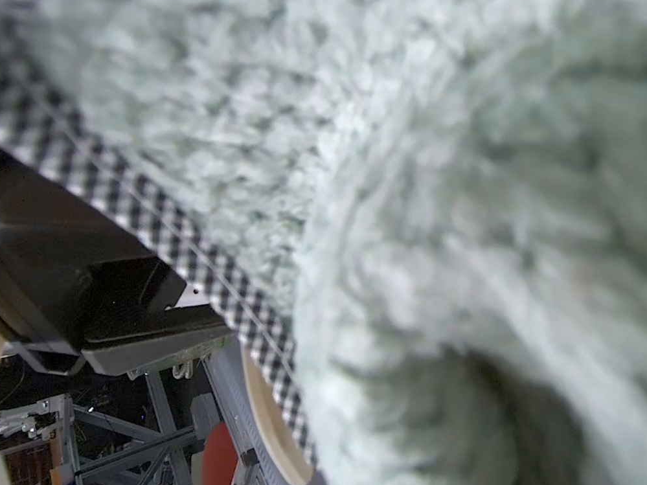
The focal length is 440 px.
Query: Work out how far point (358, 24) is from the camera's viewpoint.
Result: About 5.8 centimeters.
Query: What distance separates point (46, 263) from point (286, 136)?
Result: roughly 11.4 centimeters
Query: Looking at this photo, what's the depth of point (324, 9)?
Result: Looks like 5.8 centimeters.
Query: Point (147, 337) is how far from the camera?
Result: Roughly 20.0 centimeters.
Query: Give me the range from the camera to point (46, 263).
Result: The depth is 15.6 centimeters.
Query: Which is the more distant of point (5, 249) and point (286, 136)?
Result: It's point (5, 249).
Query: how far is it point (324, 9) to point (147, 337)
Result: Looks like 16.9 centimeters.
